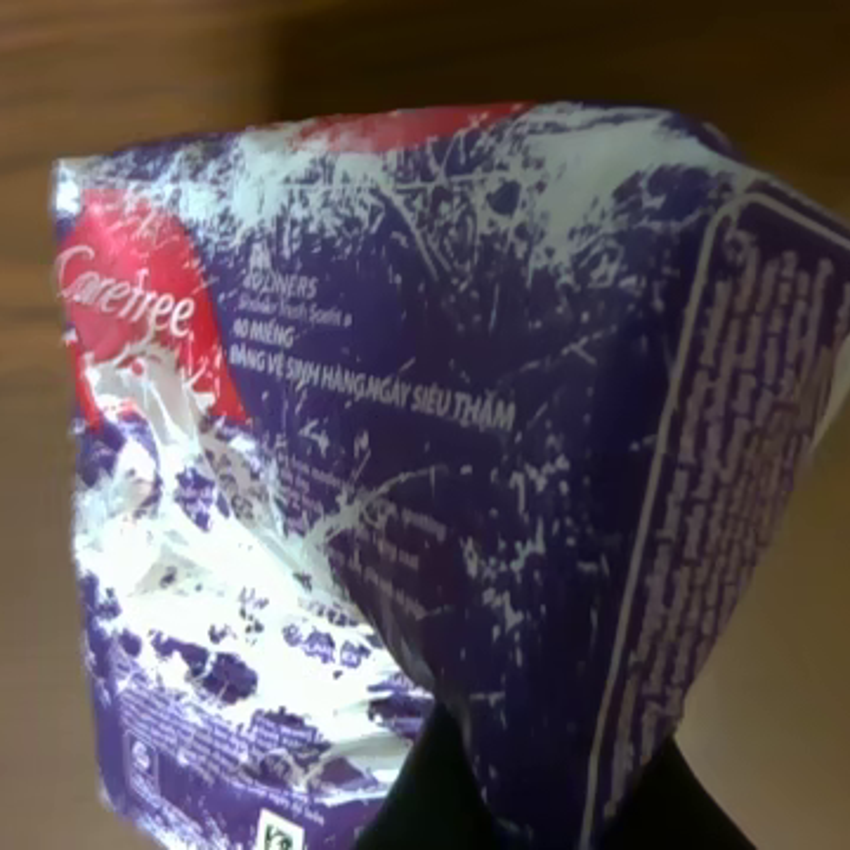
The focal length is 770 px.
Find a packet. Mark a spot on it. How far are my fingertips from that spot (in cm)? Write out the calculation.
Where the fingertips would meet: at (520, 703), depth ≈ 9.5 cm
Packet: at (473, 334), depth ≈ 6.9 cm
Forward = object depth − fingertip depth = 6.9 − 9.5 = -2.6 cm
Right of the fingertips ≈ -0.4 cm
Down from the fingertips ≈ -4.3 cm
Straight-line distance = √(forward² + right² + down²) = √((-2.6)² + (-0.4)² + (-4.3)²) = 5.0 cm
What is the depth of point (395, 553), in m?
0.075
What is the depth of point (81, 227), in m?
0.124
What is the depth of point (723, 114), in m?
0.170
